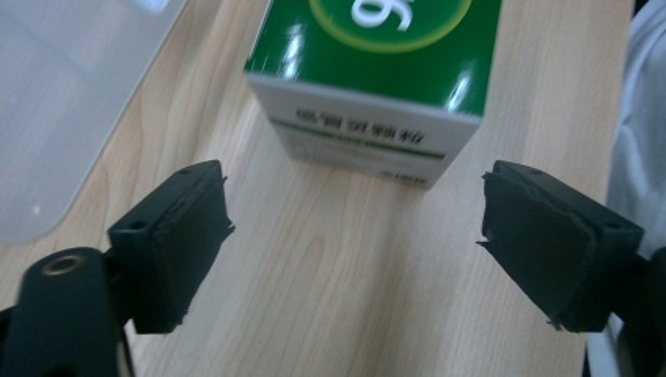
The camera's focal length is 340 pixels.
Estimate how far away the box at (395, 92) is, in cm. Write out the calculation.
Real size: about 7.4 cm
Edge pixels: (255, 92), (486, 92)
Size in the image = 486 - 255 = 231 px
Depth = focal length * real size / size in the image = 340 * 7.4 / 231 = 10.9 cm
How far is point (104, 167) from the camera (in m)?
0.188
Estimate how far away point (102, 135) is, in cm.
19.4
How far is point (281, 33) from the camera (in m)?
0.110
